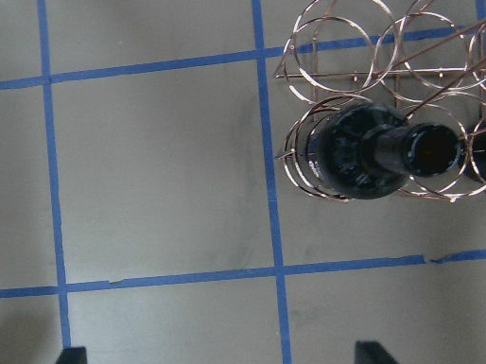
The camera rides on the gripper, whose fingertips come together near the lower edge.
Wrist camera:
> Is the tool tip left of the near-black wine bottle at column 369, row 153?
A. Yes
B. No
A
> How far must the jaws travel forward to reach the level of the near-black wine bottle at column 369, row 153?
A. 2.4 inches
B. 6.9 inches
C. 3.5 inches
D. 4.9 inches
D
